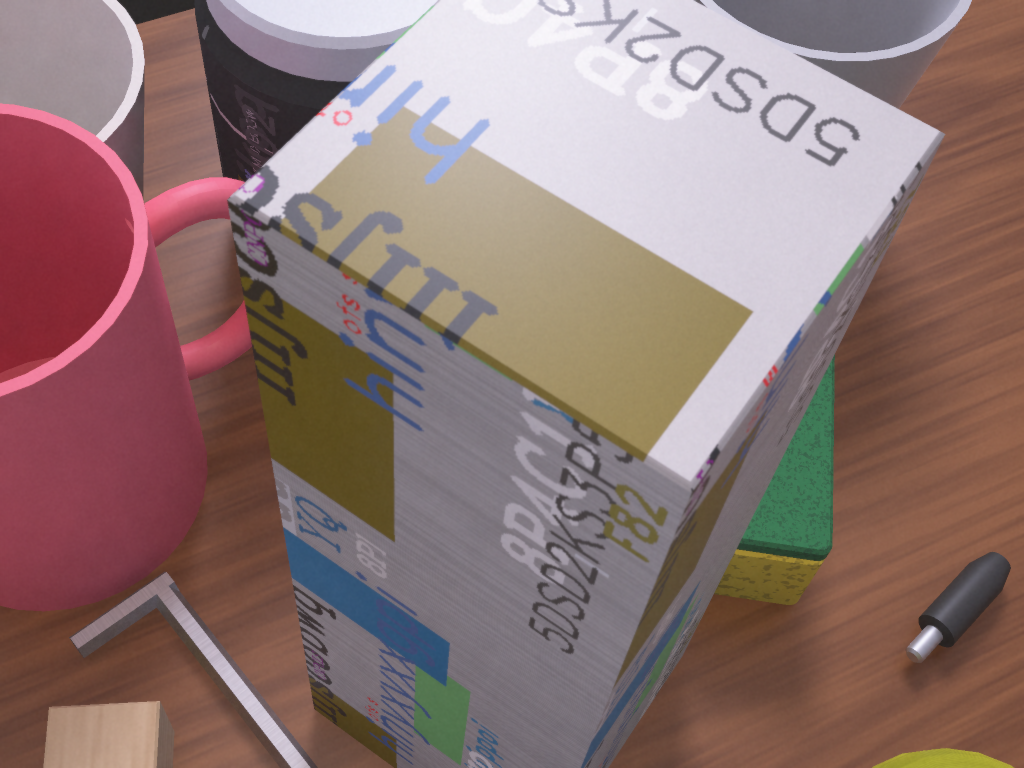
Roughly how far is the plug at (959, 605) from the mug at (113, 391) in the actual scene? Around 23.1 cm
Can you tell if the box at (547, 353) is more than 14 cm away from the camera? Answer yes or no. Yes
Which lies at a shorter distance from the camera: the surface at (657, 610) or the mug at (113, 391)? The surface at (657, 610)
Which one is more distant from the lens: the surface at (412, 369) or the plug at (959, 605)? The plug at (959, 605)
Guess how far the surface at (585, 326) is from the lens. Around 17.5 cm
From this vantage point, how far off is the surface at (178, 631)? Around 37.1 cm
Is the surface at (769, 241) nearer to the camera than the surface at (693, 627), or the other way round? The surface at (769, 241)
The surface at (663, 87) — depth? Around 19.7 cm
